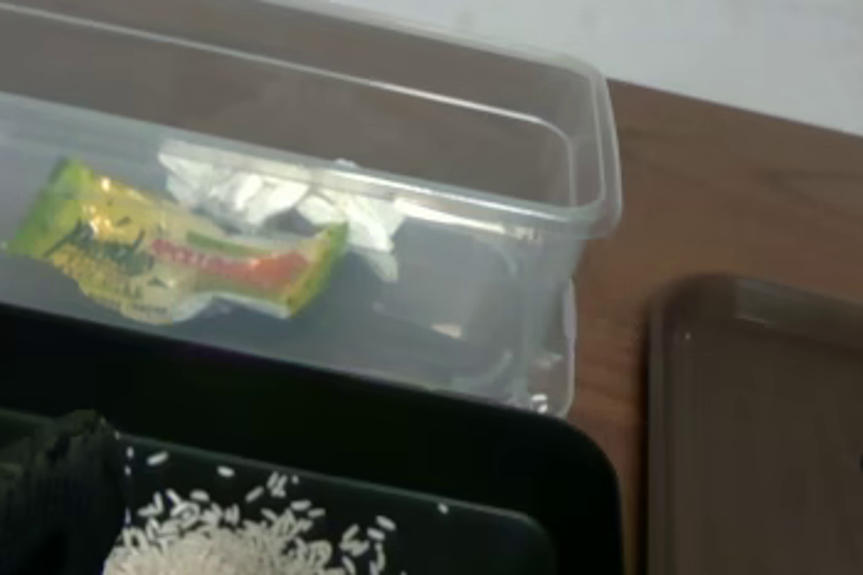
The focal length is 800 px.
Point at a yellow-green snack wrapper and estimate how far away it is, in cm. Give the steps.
Position in the image: (146, 255)
Edge pixels: (22, 219), (319, 292)
Size in the image = √((319 − 22)² + (292 − 219)²) = 306 px
True size ≈ 10.4 cm
Distance = focal length × true size / size in the image = 800 × 10.4 / 306 = 27.2 cm
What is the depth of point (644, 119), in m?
0.570
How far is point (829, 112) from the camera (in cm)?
63.2
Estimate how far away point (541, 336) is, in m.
0.305
